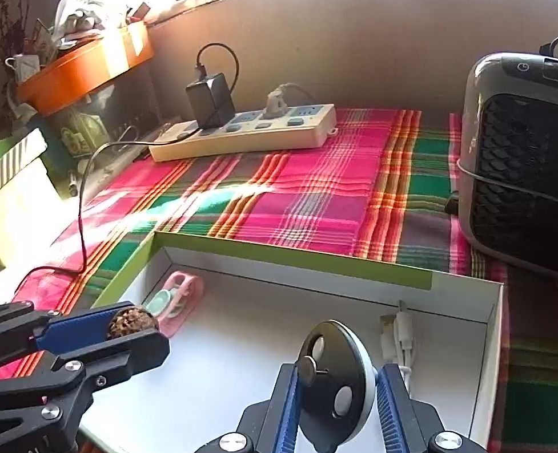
the spot at pixel (137, 241) camera range ... 0.33 m
d(the spot at pixel (450, 154), the spot at pixel (236, 153)) ... 0.25 m
the spot at pixel (182, 92) ↔ the spot at pixel (137, 241) distance ... 0.40 m
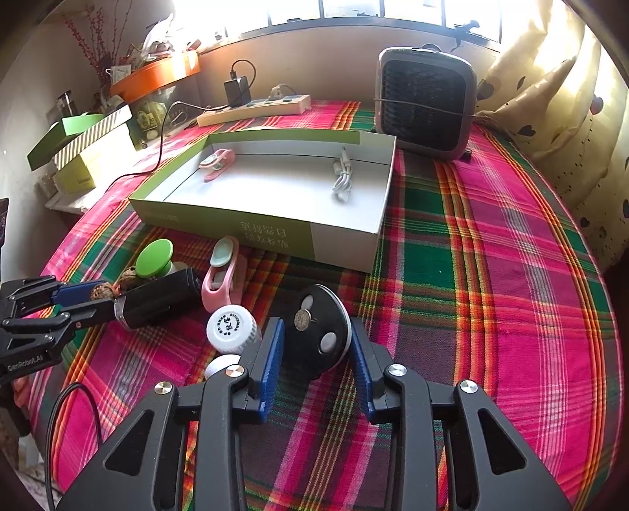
the spot at pixel (433, 228) camera range ... 0.17 m
d(the spot at pixel (376, 393), the spot at pixel (320, 204)) ... 0.16 m
the spot at pixel (189, 283) ↔ the spot at pixel (236, 354) distance ... 0.05 m
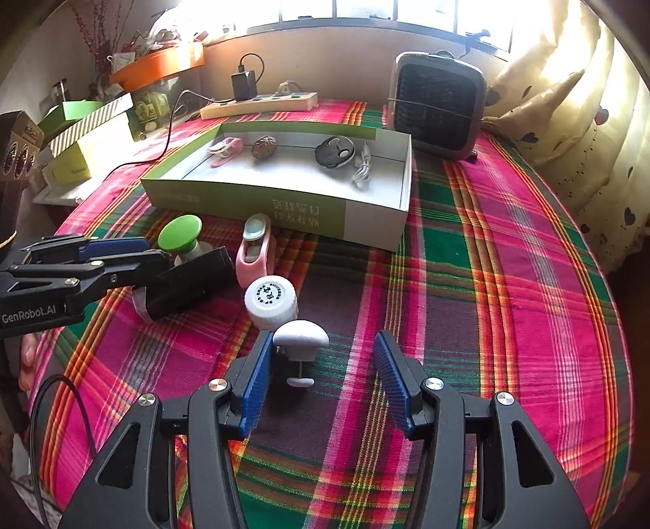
the spot at pixel (422, 142) camera range ... 0.26 m
d(the spot at pixel (221, 190), the spot at pixel (178, 200)) ... 0.06 m
the spot at pixel (242, 359) ↔ the spot at pixel (242, 313) distance ... 0.05 m
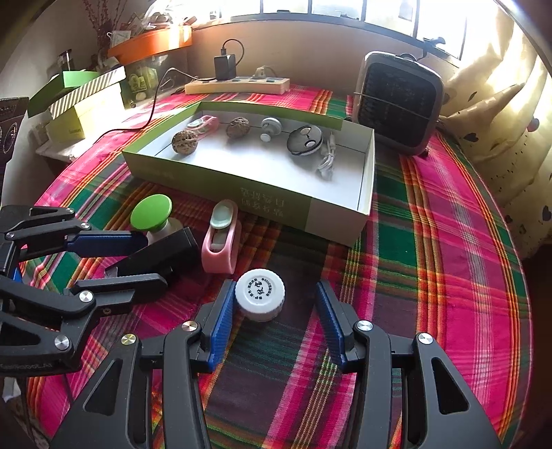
the spot at pixel (324, 126) camera range ... 0.22 m
d(the spot at pixel (324, 126), the spot at pixel (263, 237)) ... 0.16 m
the spot at pixel (240, 287) ↔ the spot at pixel (398, 121) distance ... 0.27 m
